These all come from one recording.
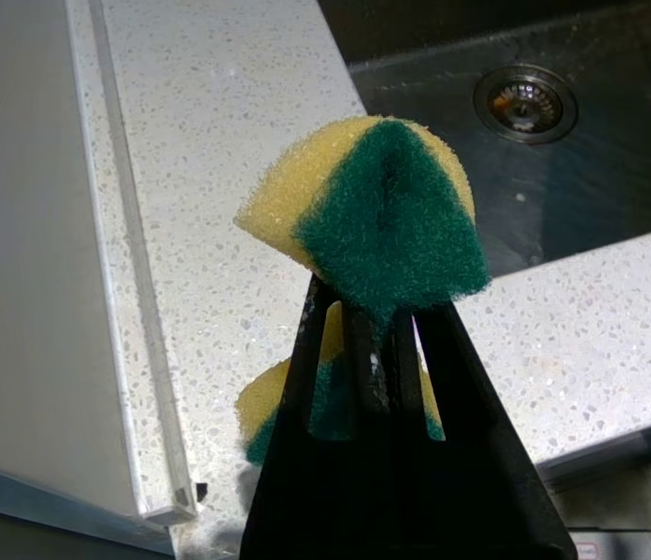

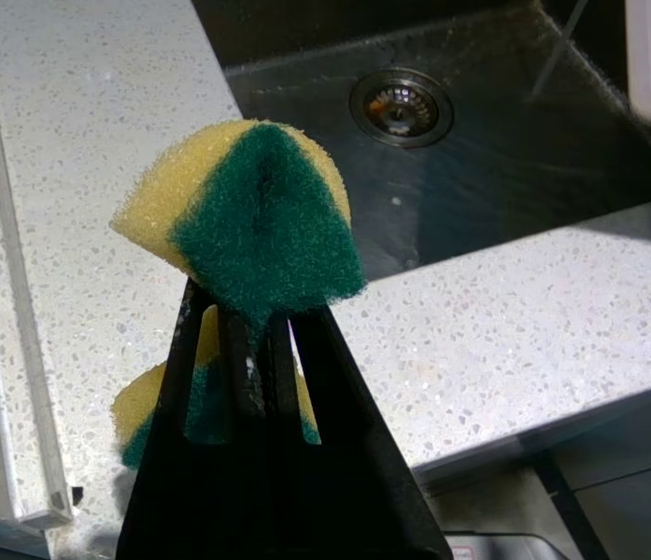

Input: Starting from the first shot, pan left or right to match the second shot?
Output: right
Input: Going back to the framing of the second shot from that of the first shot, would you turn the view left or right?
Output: right
